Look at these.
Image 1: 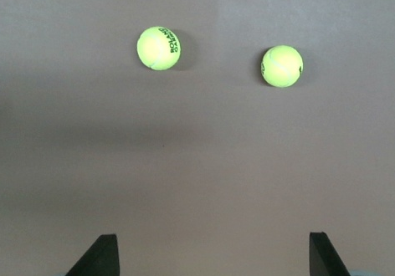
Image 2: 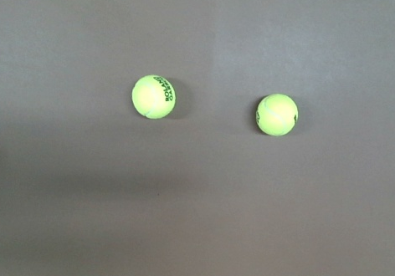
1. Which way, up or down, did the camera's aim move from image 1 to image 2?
Up.
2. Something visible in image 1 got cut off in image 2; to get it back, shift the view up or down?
Down.
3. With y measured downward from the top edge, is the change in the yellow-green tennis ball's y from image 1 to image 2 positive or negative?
Positive.
